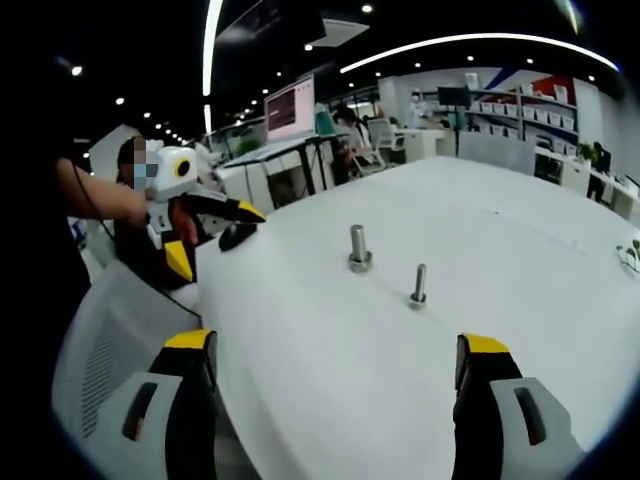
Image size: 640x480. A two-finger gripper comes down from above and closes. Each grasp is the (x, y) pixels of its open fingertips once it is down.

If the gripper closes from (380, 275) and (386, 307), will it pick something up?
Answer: No

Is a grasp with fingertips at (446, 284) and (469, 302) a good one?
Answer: No

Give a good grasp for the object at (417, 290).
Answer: [[409, 278], [430, 297]]

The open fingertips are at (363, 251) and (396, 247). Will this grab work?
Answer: No

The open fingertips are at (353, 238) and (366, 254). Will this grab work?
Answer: Yes

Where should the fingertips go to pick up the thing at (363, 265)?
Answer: [[343, 247], [374, 244]]

